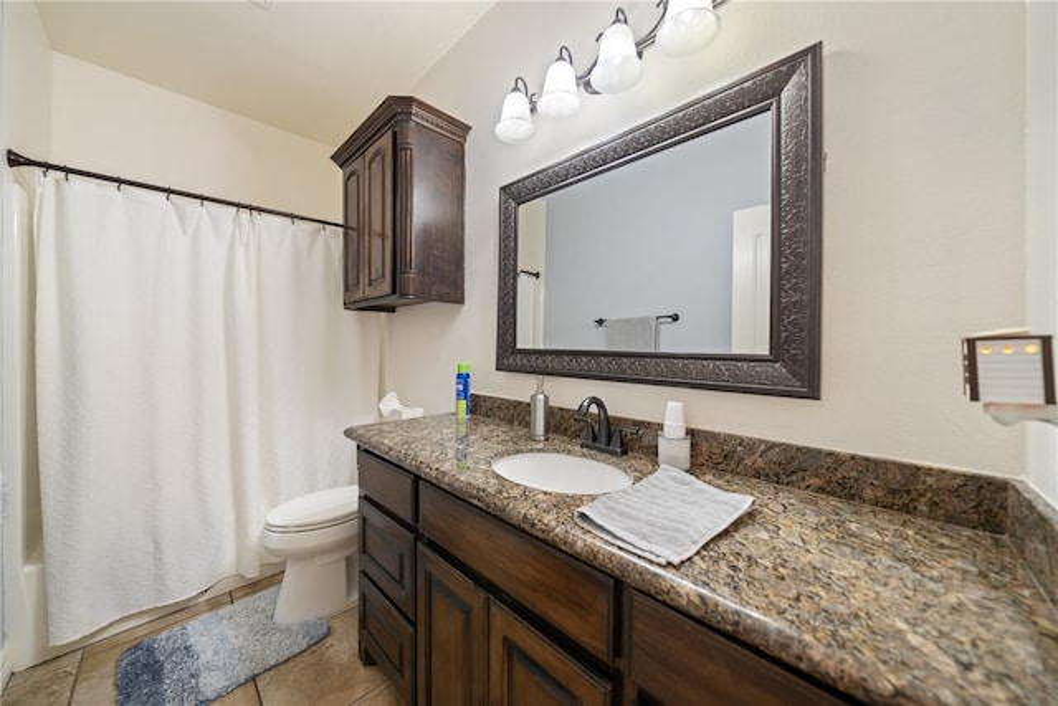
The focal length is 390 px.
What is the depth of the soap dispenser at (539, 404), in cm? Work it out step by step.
Edge pixels: (540, 376), (538, 440)
Physical size ≈ 20.7 cm
Apparent size = √((540 - 538)² + (440 - 376)²) = 64 px
Depth = focal length × physical size / apparent size = 390 × 20.7 / 64 = 126.1 cm
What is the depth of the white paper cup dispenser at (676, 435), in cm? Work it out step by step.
Edge pixels: (674, 400), (674, 467)
Physical size ≈ 16.1 cm
Apparent size = 467 - 400 = 67 px
Depth = focal length × physical size / apparent size = 390 × 16.1 / 67 = 93.7 cm
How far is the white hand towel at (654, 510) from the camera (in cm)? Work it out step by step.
Edge pixels: (576, 519), (754, 499)
Physical size ≈ 29.9 cm
Apparent size = √((754 - 576)² + (519 - 499)²) = 179 px
Depth = focal length × physical size / apparent size = 390 × 29.9 / 179 = 65.1 cm
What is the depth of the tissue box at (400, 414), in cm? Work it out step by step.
Edge pixels: (381, 414), (424, 412)
Physical size ≈ 19.4 cm
Apparent size = √((424 - 381)² + (414 - 412)²) = 43 px
Depth = focal length × physical size / apparent size = 390 × 19.4 / 43 = 176.0 cm
